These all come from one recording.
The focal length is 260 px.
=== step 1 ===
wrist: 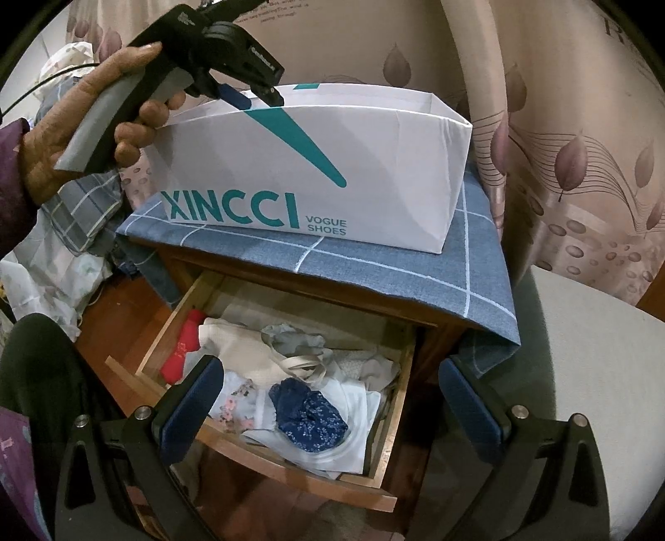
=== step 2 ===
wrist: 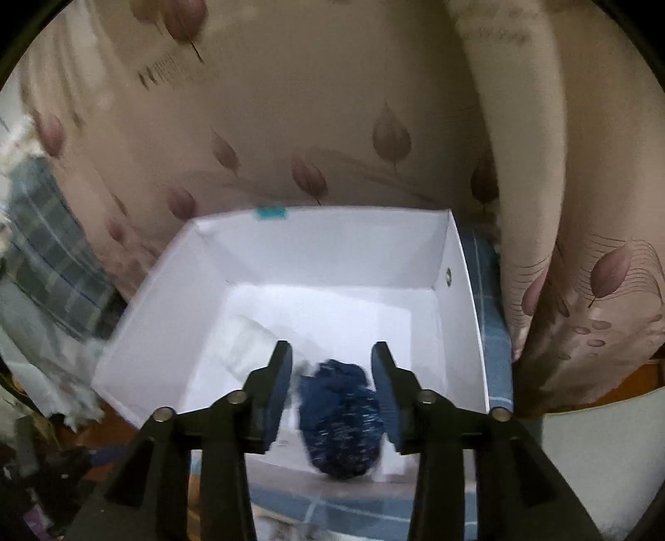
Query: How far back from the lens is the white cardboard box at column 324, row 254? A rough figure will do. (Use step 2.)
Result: That's 29 centimeters.
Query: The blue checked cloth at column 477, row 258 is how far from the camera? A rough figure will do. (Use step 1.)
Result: About 20 centimeters from the camera.
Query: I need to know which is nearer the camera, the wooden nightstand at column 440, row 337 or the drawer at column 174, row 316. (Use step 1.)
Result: The closer one is the wooden nightstand.
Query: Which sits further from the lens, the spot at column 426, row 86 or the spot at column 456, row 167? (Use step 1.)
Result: It's the spot at column 426, row 86.
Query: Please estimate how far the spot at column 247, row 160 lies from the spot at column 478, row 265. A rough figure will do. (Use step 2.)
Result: Straight line: 41 centimeters.
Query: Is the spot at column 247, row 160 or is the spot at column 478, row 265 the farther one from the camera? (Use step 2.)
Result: The spot at column 247, row 160, it's more distant.
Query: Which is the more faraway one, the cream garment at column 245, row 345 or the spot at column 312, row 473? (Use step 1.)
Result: The cream garment at column 245, row 345, by depth.
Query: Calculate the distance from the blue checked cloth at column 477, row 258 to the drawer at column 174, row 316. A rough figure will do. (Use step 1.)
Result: About 41 centimeters apart.
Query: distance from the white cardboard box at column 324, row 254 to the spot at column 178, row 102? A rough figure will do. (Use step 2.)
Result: It's about 38 centimeters.
